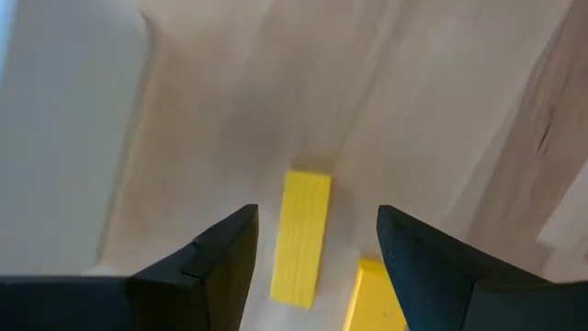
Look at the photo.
Sideways, where's the yellow block at column 307, row 185 compared to the fingertips?
left by 5 mm
Looking down the gripper's axis, how far ahead of the tips is the yellow block at column 307, row 185?
46 mm
